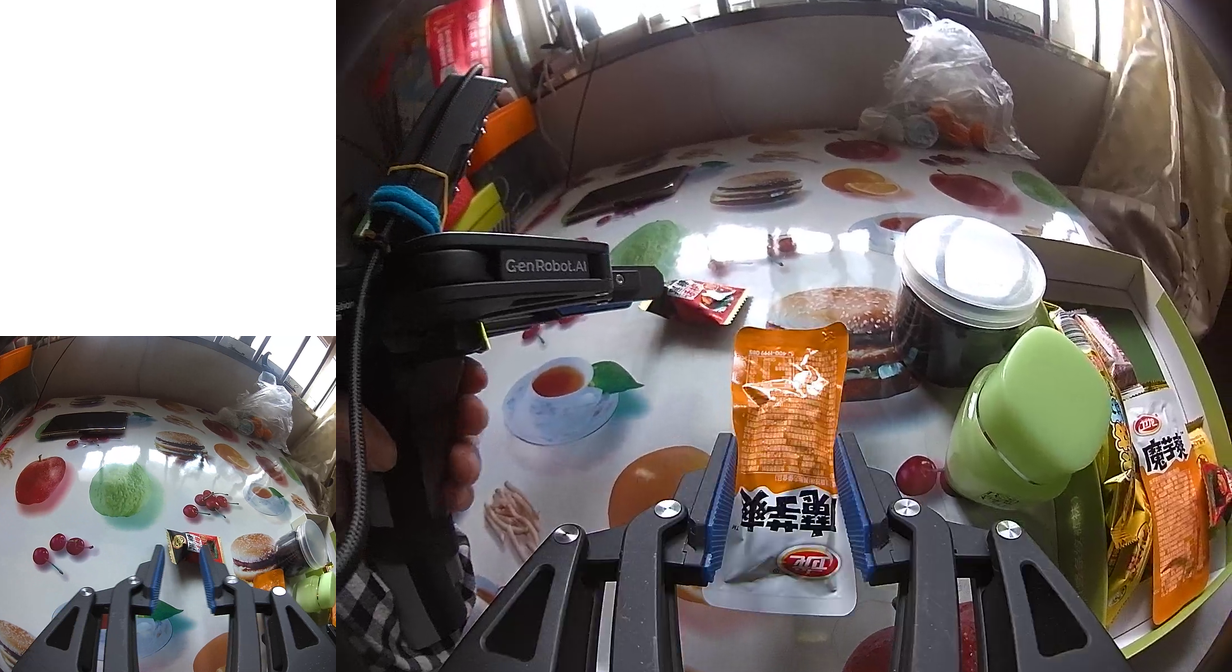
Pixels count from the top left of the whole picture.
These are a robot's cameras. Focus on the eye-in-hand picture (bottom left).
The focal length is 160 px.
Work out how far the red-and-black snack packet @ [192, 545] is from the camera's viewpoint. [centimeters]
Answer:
13.7cm
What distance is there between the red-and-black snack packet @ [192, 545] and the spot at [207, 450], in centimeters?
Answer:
19.3cm
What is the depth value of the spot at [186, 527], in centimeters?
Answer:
17.0cm
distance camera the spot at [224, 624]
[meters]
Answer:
0.116m
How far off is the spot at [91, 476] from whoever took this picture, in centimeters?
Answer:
17.8cm
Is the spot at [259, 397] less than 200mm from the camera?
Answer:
no
